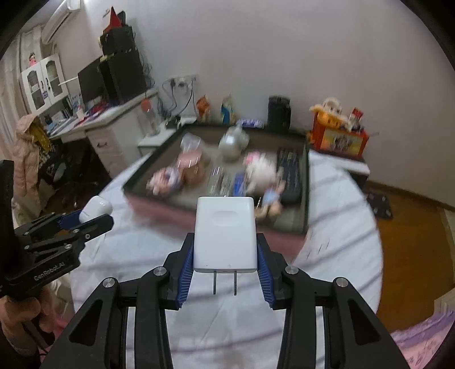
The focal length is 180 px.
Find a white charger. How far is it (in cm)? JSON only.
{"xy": [225, 233], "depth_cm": 10.8}
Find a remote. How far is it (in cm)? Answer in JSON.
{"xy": [288, 163], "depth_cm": 31.6}
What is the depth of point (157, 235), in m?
0.255
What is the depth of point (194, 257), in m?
0.102
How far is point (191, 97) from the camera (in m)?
1.114
